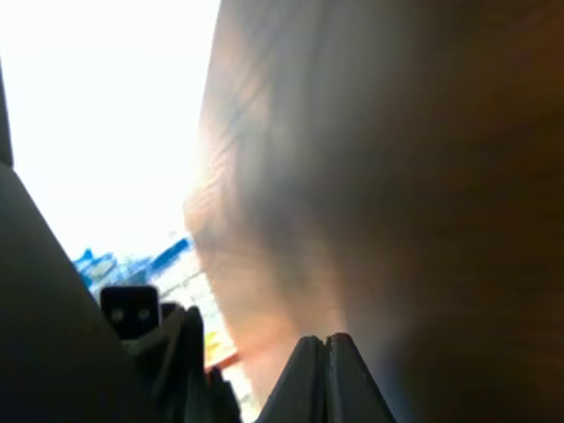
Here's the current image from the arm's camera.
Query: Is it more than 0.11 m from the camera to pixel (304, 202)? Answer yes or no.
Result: Yes.
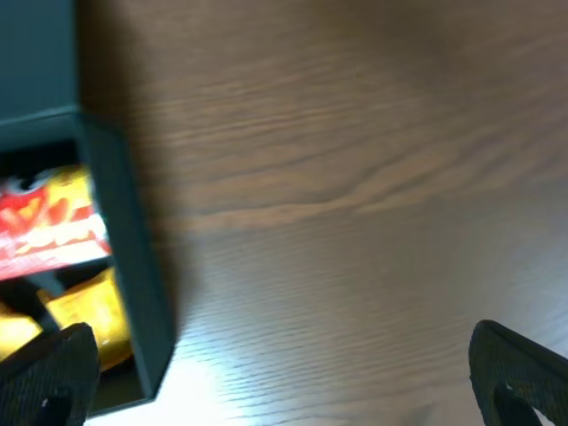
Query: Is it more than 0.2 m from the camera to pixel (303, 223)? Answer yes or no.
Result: Yes.
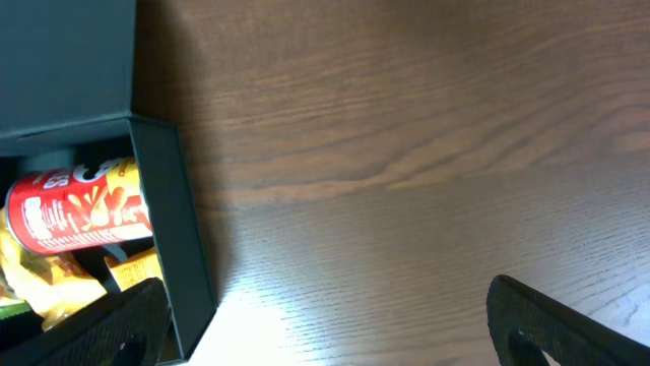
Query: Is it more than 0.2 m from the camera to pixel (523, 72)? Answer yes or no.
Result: Yes.
